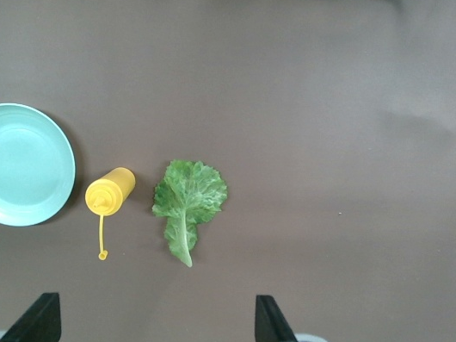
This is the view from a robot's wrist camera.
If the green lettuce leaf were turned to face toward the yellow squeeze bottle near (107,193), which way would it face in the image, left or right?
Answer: left
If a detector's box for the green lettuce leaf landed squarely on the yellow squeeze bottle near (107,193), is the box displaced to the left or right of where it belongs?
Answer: left
